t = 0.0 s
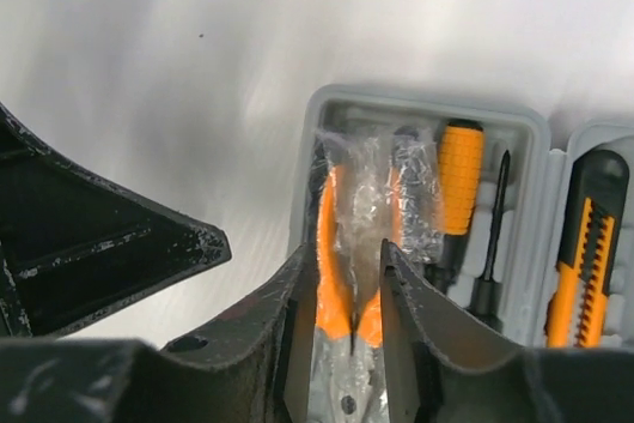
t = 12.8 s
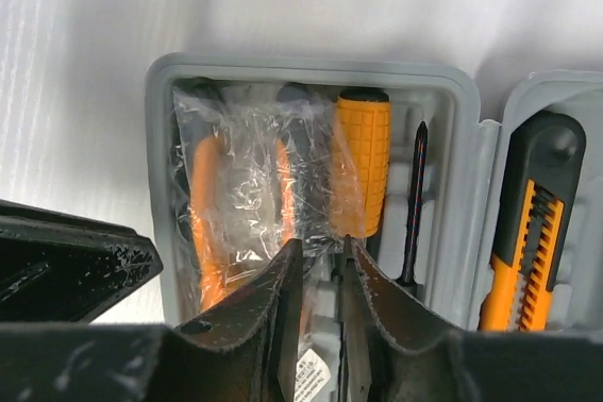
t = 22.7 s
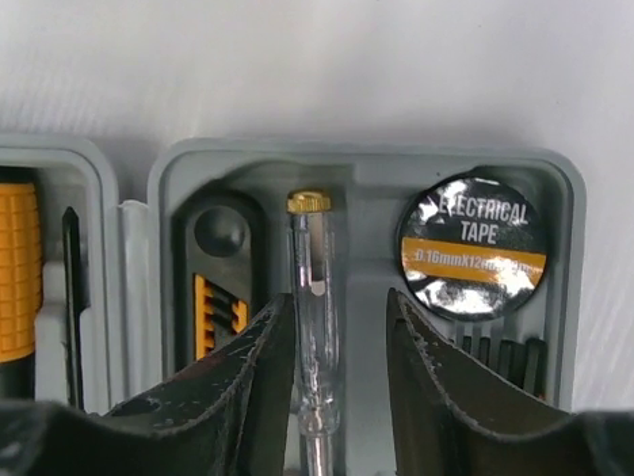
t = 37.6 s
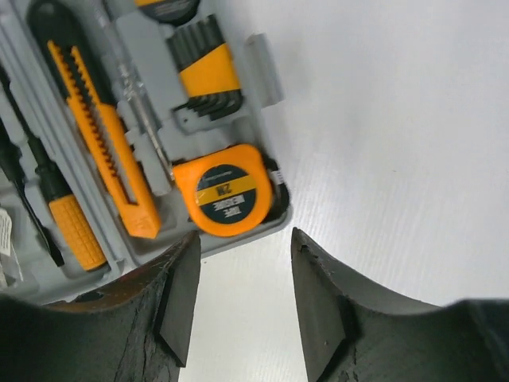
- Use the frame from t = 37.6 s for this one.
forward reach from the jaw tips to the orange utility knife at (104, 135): 7.7 centimeters.
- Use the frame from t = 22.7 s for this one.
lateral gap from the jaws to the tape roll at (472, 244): Right: 3.8 centimeters.
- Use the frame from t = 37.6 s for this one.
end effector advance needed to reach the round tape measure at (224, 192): 5.2 centimeters.
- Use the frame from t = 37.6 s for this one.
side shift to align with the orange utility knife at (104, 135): Left: 9.3 centimeters.
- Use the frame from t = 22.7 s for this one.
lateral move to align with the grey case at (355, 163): Right: 0.4 centimeters.
